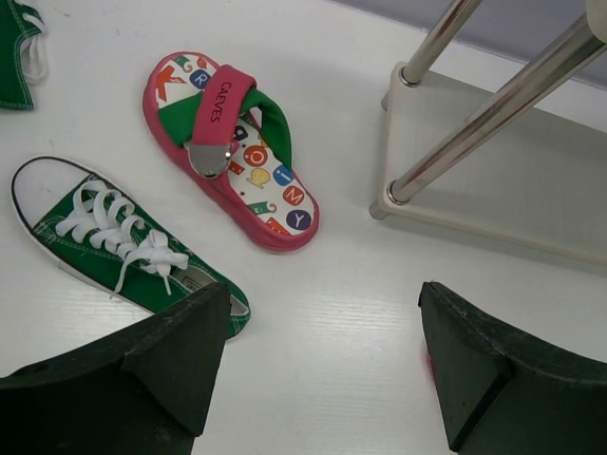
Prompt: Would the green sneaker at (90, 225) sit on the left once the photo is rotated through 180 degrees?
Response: No

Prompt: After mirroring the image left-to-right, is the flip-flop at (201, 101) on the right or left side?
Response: Right

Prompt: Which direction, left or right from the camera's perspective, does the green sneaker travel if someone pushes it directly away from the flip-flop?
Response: Left

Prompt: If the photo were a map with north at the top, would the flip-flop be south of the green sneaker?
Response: No

